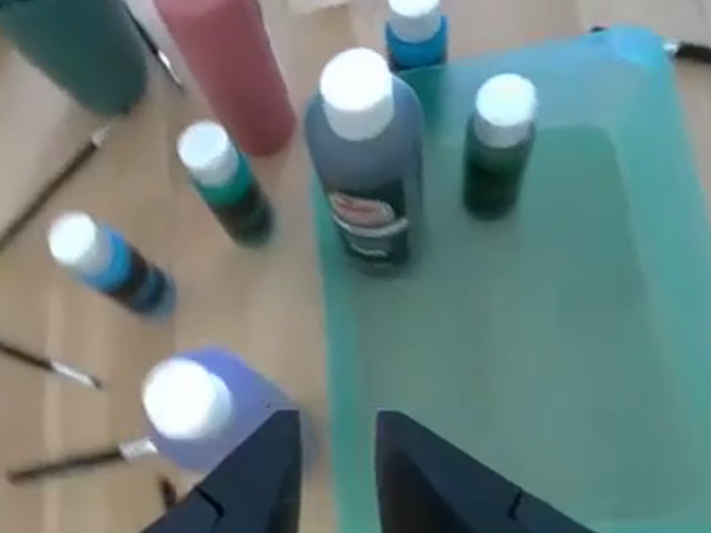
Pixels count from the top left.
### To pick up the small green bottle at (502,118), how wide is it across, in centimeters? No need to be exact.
3 cm

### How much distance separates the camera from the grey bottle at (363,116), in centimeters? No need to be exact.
24 cm

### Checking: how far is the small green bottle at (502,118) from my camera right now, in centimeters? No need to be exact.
29 cm

